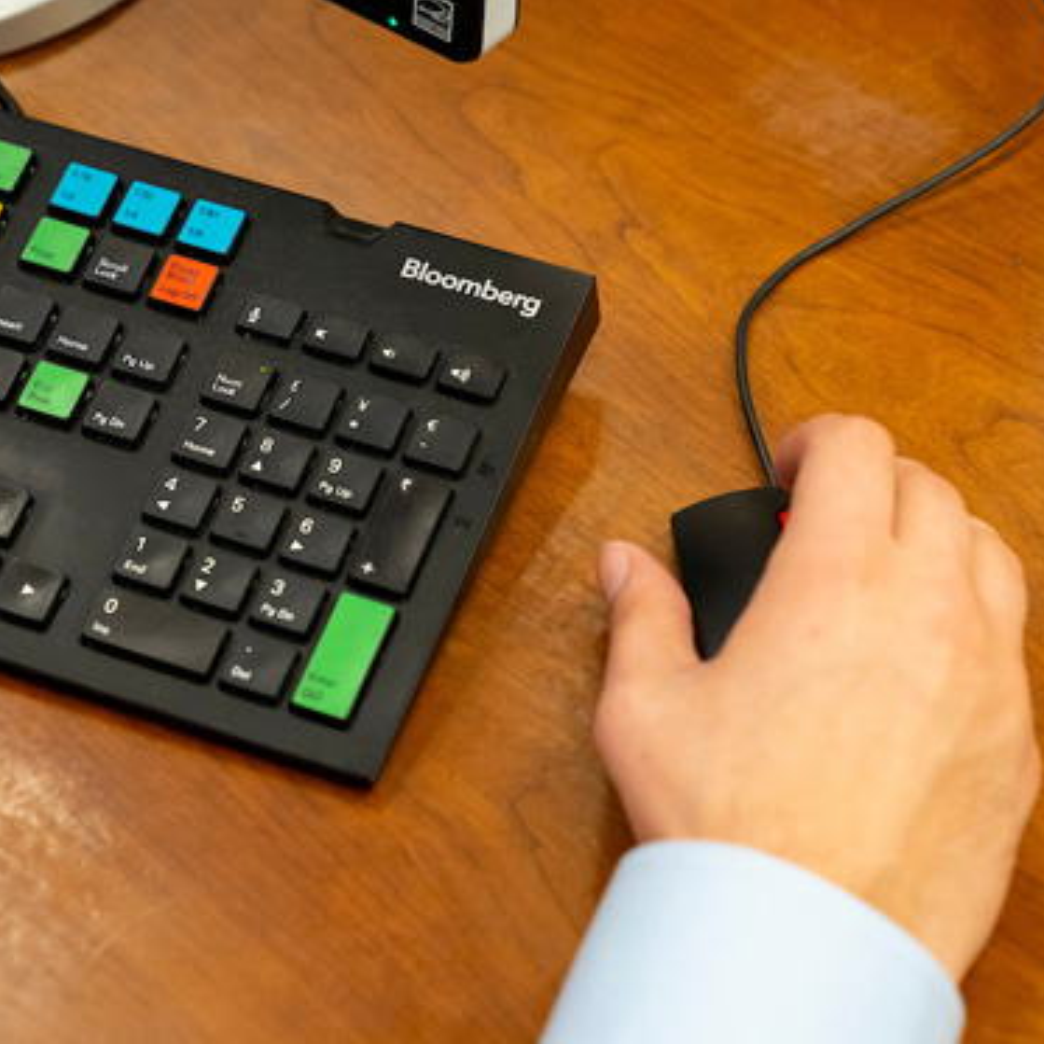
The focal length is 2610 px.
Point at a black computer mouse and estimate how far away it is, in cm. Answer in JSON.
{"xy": [726, 555], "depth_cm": 69.0}
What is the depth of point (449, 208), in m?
0.788
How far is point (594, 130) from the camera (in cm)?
80.6
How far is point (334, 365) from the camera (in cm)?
71.9
